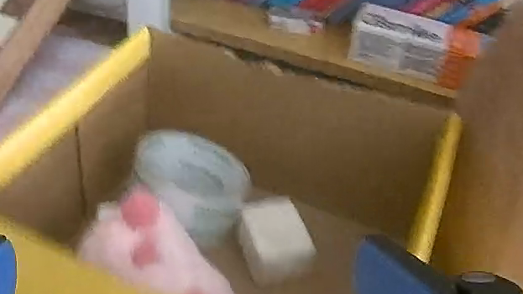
Q1. Distance, the pink plush located at x=162, y=250 to the white block located at x=275, y=238?
A: 21 cm
B: 10 cm
A1. B

Q2. Please work out how wide the white block located at x=275, y=238 is. Roughly is fine.
A2. 5 cm

Q3. Which of the pink plush located at x=162, y=250 and the tape roll located at x=196, y=179 is at the front, depth-wise?
A: the pink plush
B: the tape roll
A3. A

